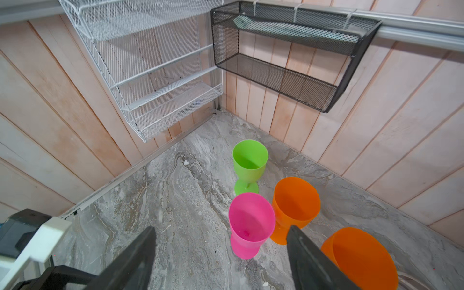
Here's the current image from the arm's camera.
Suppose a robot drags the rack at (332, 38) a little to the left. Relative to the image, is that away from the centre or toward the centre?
toward the centre
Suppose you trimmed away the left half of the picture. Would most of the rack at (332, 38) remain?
yes
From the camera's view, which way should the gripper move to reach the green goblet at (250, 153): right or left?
right
